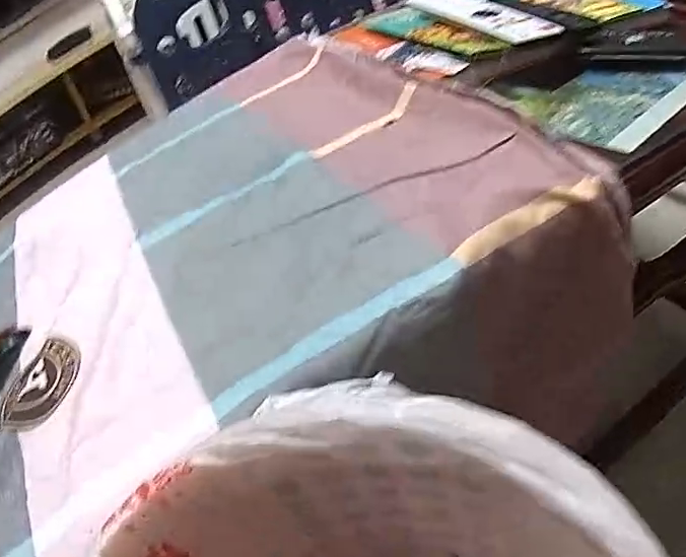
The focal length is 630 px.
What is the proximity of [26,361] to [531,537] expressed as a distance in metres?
0.382

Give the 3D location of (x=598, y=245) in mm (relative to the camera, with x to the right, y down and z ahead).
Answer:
(155, -24, 364)

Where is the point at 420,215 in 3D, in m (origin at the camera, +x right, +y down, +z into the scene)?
(0.047, -0.039, 0.387)

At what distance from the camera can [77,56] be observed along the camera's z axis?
7.060 feet

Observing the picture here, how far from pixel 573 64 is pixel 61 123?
88.04 inches

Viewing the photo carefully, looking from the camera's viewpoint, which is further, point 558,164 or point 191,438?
point 558,164

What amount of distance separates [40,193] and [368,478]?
232.7 centimetres

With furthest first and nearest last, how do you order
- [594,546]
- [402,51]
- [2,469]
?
[402,51] → [2,469] → [594,546]

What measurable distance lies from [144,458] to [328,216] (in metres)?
0.196

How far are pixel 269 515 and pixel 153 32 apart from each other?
1.498 m

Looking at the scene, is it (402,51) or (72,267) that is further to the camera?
(402,51)

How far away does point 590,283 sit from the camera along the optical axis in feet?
1.217

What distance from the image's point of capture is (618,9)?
1.775 ft

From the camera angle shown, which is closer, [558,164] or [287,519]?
[287,519]

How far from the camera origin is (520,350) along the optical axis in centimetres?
36.1

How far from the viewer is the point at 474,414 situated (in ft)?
0.820

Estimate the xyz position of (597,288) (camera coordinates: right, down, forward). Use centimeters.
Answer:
(16.0, 0.3, 37.5)

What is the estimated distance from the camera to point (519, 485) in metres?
0.225

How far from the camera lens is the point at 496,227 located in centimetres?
35.4

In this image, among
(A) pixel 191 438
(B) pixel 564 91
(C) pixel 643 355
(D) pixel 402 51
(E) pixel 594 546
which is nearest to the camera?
(E) pixel 594 546

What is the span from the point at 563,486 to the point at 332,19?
5.573 ft

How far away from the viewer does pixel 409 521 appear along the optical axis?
307mm

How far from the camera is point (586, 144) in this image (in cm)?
41.2
